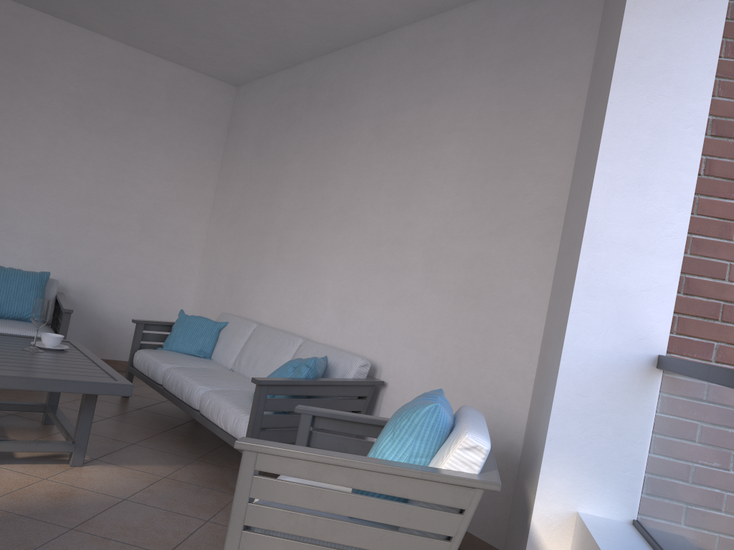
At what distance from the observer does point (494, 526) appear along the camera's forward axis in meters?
2.91

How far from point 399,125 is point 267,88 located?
2.13m

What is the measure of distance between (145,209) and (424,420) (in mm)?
4565

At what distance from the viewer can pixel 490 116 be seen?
3.40 meters

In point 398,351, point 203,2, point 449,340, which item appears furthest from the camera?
point 203,2

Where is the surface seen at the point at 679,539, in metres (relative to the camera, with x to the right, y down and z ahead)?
(0.90, 0.76, 1.83)

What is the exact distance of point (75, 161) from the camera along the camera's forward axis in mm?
5481

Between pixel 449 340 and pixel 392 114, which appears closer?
pixel 449 340

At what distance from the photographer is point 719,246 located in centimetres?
225

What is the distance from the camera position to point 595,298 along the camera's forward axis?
2.30m

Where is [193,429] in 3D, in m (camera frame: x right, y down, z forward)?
(-1.18, 1.05, 4.31)

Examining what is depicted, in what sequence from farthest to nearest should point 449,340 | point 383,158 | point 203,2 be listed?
1. point 203,2
2. point 383,158
3. point 449,340

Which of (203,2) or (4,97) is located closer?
(203,2)

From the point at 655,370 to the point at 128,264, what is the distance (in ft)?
15.8

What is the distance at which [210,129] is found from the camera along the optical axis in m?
6.16

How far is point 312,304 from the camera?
4.47m

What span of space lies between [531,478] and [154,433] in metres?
2.54

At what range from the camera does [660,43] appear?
2321 millimetres

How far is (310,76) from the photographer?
5.10m

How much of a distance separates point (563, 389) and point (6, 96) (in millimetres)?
4972

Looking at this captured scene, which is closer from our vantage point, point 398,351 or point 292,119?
point 398,351

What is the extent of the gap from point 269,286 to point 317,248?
0.69 meters

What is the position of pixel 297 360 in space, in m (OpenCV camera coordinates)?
(-0.38, 0.48, 3.53)
